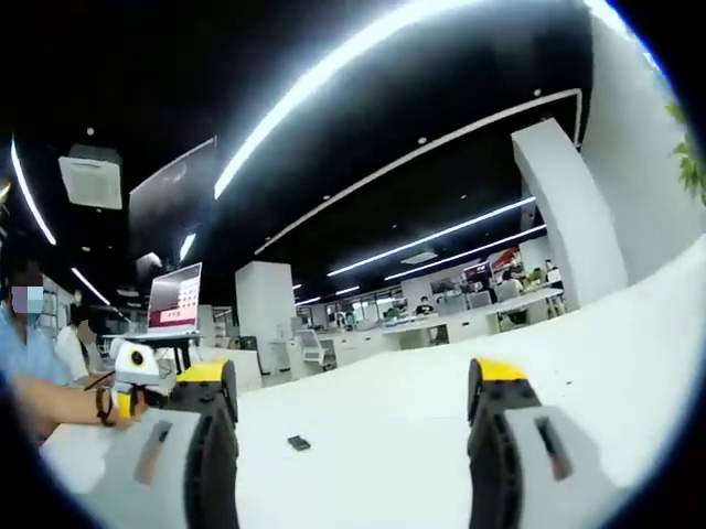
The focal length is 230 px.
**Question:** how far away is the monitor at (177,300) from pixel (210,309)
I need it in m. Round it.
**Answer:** 5.2

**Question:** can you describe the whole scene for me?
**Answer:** two gripper jaws with yellow tips reach over a white tabletop that has a small dark object lying on it. people sit at the left side, one in a light blue shirt, near a screen on a stand. behind them is an open office with white desks, more people, a black ceiling and long strip lights.

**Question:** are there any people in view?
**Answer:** yes, there are people on the left and more in the background.

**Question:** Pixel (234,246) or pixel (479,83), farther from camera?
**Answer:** pixel (234,246)

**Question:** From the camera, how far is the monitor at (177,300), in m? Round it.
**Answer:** 0.7

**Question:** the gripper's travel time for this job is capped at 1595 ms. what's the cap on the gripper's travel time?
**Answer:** 1595 ms

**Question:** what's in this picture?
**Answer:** it's a wide fisheye view from a gripper over a white table, with a small dark object on it and a busy office in the background.

